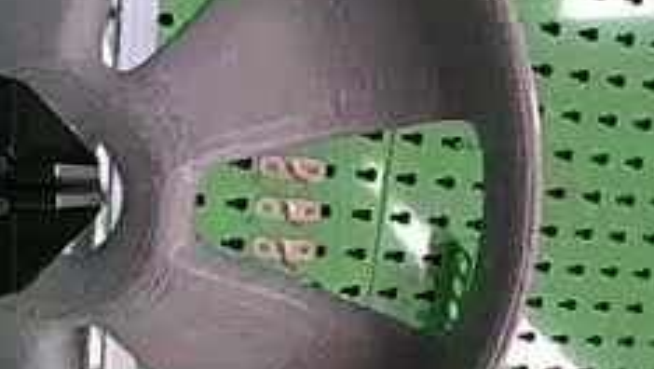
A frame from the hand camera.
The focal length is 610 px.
What is the true 3D distance from the point at (540, 255) to the point at (465, 230) in millimeters? No need to be exact. Don't use digits.
One hundred eleven millimetres.
Say the depth of the point at (582, 9). In millimeters, please. No need to be exact. Don't use digits.
Seven hundred fifteen millimetres.
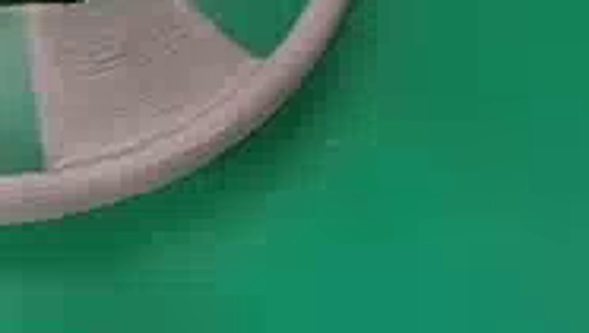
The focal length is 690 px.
What is the true 3D distance from the wheel at pixel (137, 74) to the point at (163, 7) in millimeters? No need to be exact. Don't use digits.
Twenty-nine millimetres.
Say the depth of the point at (156, 1). In millimeters, please. No need to be exact. Don't use digits.
Two hundred eighty-eight millimetres.
